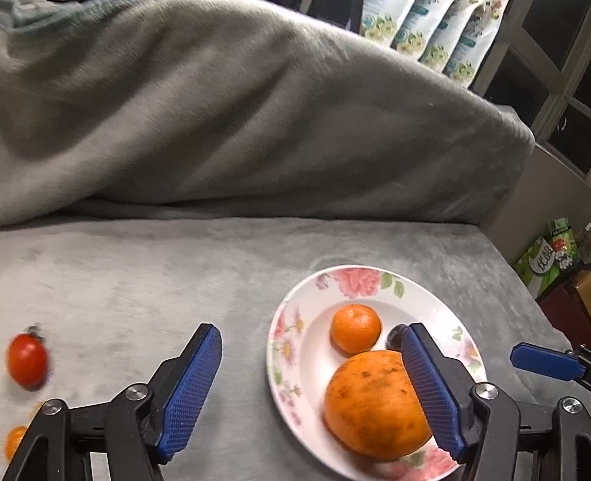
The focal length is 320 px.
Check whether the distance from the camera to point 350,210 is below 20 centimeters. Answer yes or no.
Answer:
No.
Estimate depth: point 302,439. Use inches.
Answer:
~5.8 inches.
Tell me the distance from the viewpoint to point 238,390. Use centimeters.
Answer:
~18.7 centimeters.
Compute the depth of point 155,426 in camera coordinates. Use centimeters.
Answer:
~6.4 centimeters.
